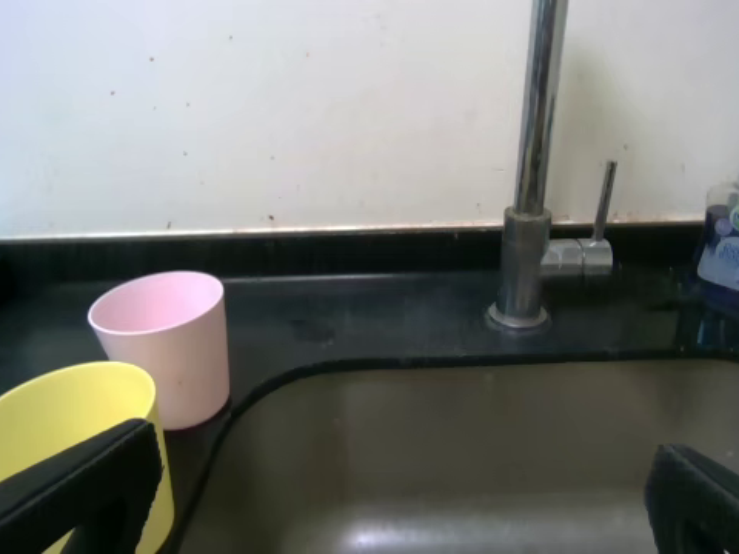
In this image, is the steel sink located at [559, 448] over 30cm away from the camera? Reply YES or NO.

YES

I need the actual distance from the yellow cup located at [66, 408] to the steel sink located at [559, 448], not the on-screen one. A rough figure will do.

35cm

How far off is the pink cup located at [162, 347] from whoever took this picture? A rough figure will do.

30cm

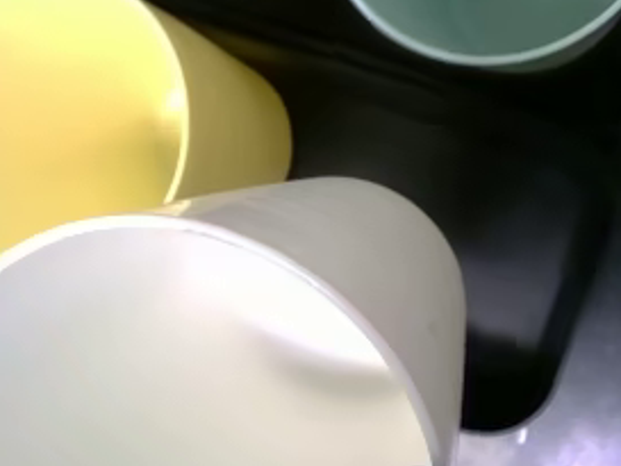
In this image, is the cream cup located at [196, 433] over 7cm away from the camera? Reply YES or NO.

YES

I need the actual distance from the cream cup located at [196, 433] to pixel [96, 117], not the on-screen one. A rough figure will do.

12cm

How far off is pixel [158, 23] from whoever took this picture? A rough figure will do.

18cm

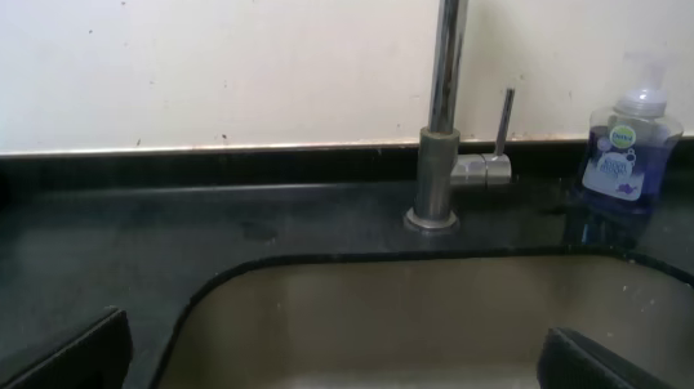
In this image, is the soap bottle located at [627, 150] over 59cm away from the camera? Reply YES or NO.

NO

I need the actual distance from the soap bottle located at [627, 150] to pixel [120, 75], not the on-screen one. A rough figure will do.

52cm

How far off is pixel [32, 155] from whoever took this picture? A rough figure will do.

46cm

